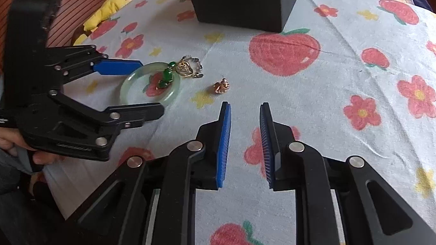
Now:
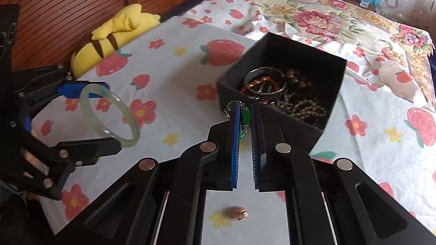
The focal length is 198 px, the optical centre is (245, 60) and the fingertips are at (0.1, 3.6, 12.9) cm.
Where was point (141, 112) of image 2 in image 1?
[131, 44]
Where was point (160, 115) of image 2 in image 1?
[147, 40]
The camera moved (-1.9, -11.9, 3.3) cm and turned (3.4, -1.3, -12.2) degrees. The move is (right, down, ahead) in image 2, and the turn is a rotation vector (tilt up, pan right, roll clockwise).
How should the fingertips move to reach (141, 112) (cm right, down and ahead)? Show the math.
In image 1: (131, 44)
Lens distortion: too large to triangulate
Depth by eye ≈ 24.6 cm
Right of the camera ≈ -14.8 cm
Down from the camera ≈ 7.5 cm
From the fingertips = (right, down, depth) − fingertips = (-14.8, 7.5, 24.6) − (0.1, 3.6, 12.9) = (-14.9, 3.9, 11.7) cm
Between the fingers? no
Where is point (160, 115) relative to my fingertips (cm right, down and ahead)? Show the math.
In image 1: (147, 40)
Lens distortion: too large to triangulate
Depth by eye ≈ 24.5 cm
Right of the camera ≈ -11.6 cm
Down from the camera ≈ 7.6 cm
From the fingertips = (right, down, depth) − fingertips = (-11.6, 7.6, 24.5) − (0.1, 3.6, 12.9) = (-11.7, 4.0, 11.6) cm
Between the fingers? no
